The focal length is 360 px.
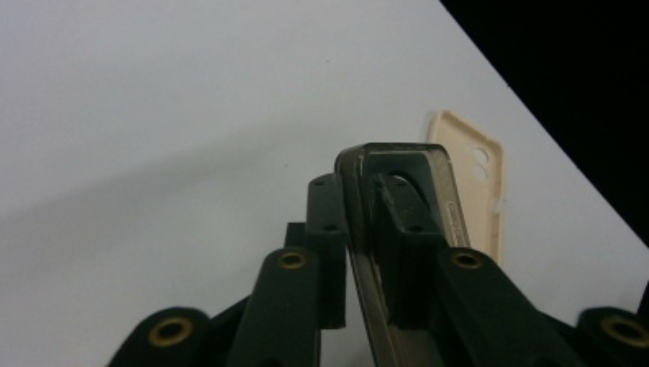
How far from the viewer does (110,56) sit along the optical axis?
8.80 inches

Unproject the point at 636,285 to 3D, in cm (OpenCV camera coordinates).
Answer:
(31.7, 10.4, 35.6)

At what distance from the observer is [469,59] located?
0.412 m

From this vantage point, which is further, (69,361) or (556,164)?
(556,164)

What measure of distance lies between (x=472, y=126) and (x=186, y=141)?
0.841 feet

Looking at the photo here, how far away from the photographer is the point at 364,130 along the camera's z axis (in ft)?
0.953

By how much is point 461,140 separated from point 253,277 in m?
0.233

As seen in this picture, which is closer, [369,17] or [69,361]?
[69,361]

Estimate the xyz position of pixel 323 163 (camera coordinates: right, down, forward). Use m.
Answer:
(0.000, -0.015, 0.259)

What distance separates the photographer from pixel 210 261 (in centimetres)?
19.7

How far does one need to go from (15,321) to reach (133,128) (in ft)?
0.361

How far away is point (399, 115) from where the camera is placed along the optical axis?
1.037 feet

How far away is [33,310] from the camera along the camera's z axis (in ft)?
0.512

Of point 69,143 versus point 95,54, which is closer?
point 69,143

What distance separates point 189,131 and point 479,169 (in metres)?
0.250

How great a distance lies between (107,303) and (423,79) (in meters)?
0.320

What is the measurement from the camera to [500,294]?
62 mm

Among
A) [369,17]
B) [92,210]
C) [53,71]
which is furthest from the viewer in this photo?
[369,17]

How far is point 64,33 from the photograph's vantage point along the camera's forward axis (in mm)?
217

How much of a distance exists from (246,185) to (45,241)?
4.10 inches

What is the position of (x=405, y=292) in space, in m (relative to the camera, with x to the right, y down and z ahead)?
(0.018, 0.025, 0.080)

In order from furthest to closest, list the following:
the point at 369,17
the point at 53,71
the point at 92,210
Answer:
the point at 369,17
the point at 53,71
the point at 92,210

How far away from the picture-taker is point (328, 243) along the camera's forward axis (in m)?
0.078
